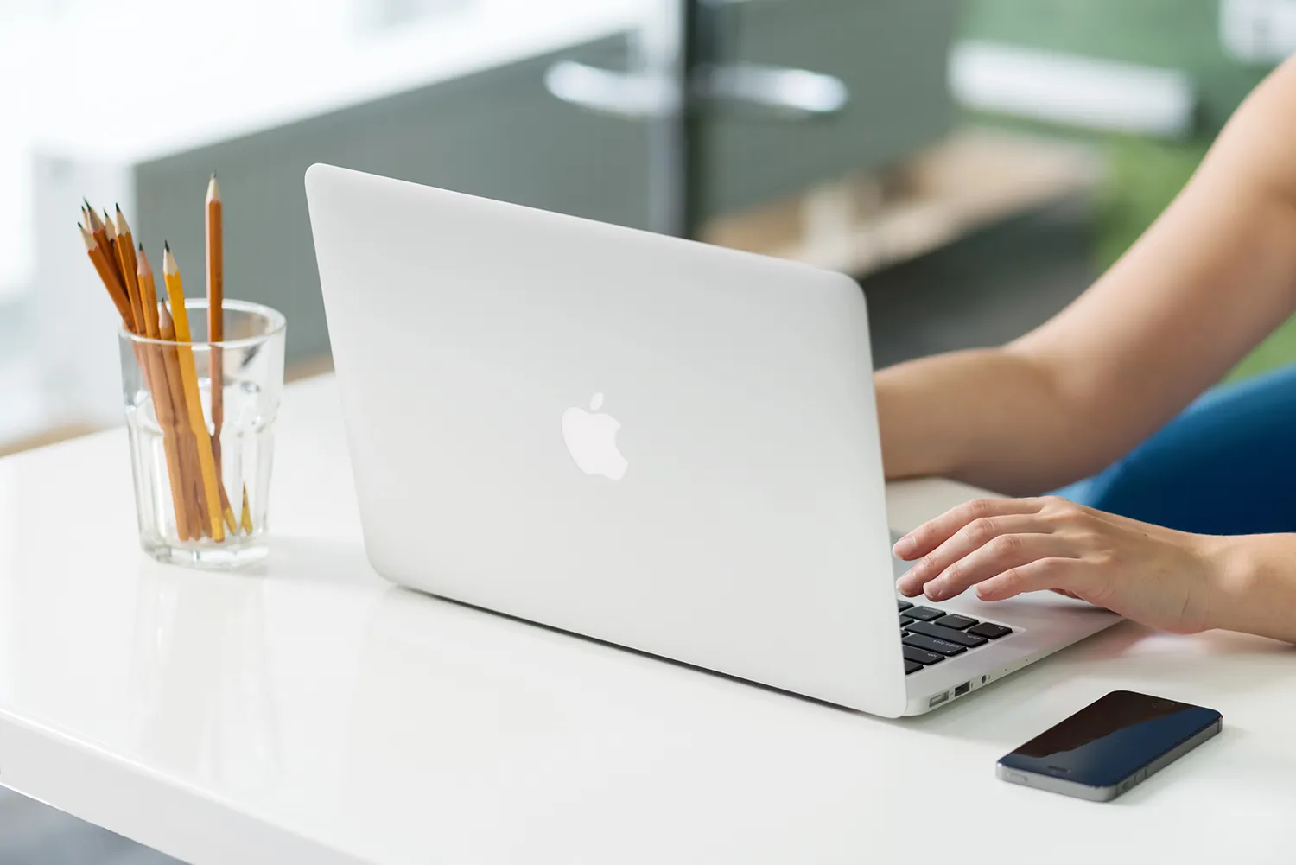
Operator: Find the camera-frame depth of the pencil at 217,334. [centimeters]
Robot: 128.5 centimeters
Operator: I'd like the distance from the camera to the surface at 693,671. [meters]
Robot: 1.183 meters
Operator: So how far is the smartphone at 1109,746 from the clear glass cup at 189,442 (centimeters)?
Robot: 46.3 centimeters
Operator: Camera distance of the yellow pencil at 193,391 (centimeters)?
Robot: 126.1 centimeters
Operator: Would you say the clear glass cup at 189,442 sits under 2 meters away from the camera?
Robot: Yes
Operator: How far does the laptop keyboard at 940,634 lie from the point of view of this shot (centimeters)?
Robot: 119.3 centimeters
